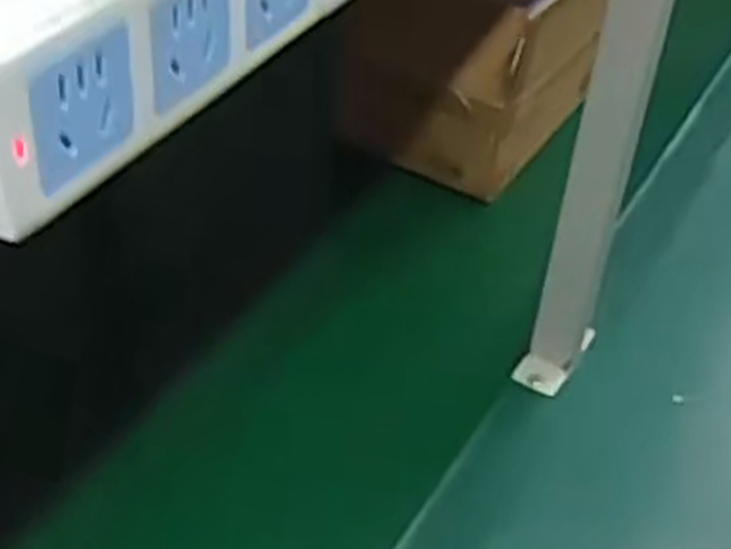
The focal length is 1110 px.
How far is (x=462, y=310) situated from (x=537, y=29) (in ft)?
1.290

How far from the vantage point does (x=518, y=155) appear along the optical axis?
1236mm

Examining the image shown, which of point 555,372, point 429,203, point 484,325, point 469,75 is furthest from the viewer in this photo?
point 484,325

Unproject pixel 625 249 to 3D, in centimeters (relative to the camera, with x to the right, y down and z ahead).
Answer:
(26.8, -2.6, 116.1)

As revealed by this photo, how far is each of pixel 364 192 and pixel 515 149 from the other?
0.173 meters

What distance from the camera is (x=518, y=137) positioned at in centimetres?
122.3

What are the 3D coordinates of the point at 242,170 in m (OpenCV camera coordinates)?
(-0.127, -0.107, 1.145)

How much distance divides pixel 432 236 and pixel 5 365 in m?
0.512

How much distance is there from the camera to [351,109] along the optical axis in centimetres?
115.0

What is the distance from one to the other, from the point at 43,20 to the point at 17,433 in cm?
88.0

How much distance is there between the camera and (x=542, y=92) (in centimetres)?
118.6

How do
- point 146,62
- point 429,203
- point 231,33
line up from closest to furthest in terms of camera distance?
point 146,62 → point 231,33 → point 429,203

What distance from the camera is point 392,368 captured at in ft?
4.467

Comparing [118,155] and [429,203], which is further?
[429,203]

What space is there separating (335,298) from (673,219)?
385 millimetres

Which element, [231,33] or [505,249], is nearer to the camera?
[231,33]

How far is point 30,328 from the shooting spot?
101.0cm

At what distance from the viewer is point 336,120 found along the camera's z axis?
1151 millimetres

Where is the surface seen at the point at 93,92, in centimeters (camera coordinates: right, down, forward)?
(-6.5, -4.4, 26.3)

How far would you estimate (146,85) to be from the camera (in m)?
0.282

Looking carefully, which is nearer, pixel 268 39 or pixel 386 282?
pixel 268 39

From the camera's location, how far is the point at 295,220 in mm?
1216

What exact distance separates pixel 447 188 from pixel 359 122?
14.4cm
